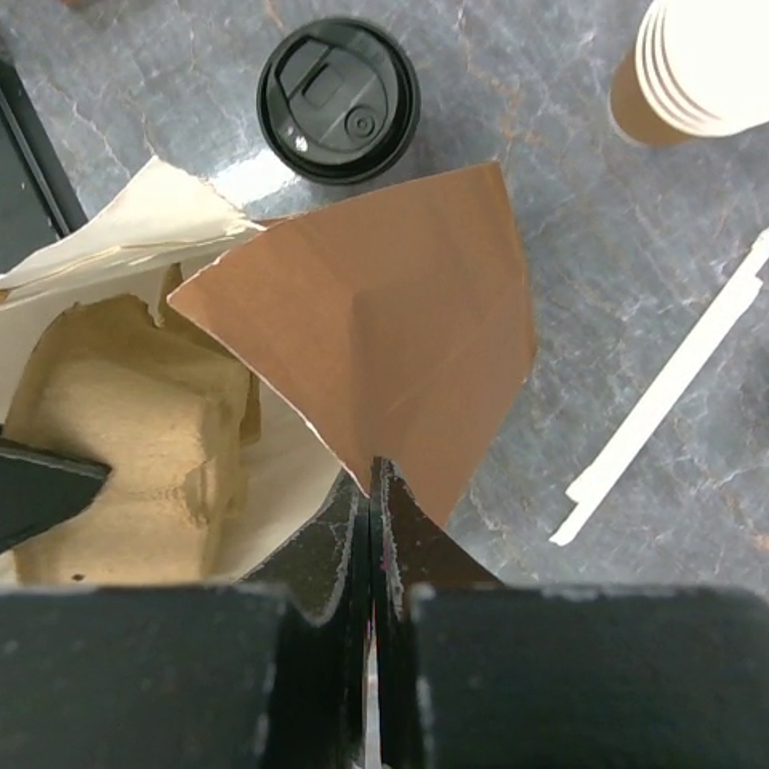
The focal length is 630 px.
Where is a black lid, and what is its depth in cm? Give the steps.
Location: (338, 87)
Endpoints: (258, 100), (418, 100)
Size in pixels = 418 - 258 = 160 px
Real size ≈ 8.8 cm
Distance = focal length * real size / size in pixels = 630 * 8.8 / 160 = 34.6 cm
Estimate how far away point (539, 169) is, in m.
0.435
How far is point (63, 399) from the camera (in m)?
0.177
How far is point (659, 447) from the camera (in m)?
0.463
